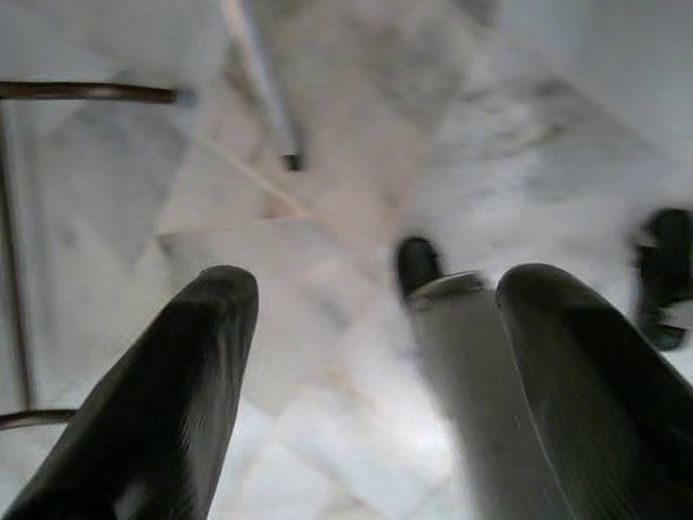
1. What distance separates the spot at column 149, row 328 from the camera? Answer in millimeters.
71 millimeters
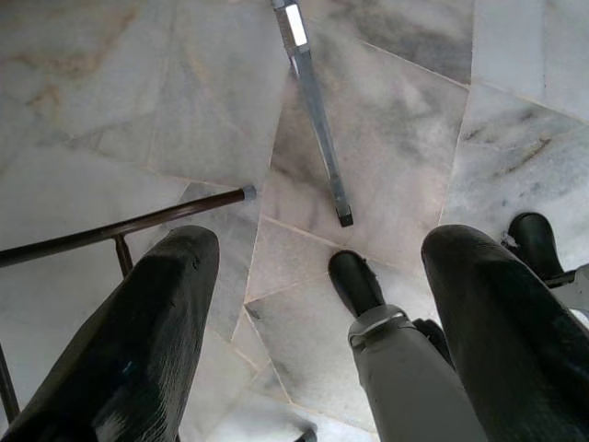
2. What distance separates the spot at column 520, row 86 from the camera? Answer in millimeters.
634 millimeters
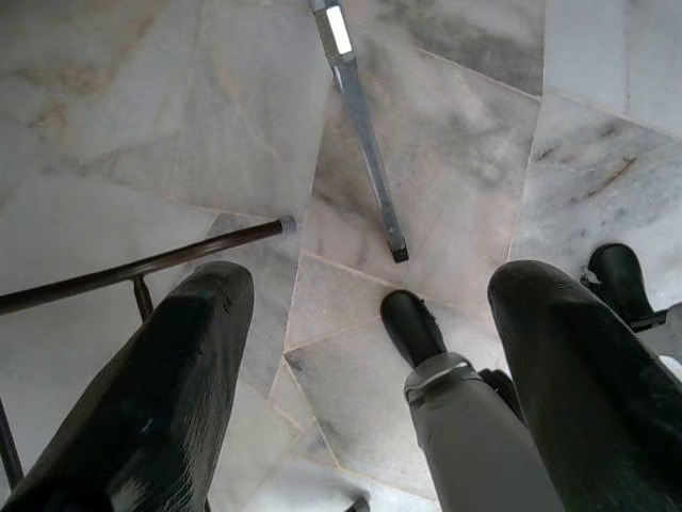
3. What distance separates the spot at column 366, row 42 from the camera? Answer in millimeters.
649 millimeters
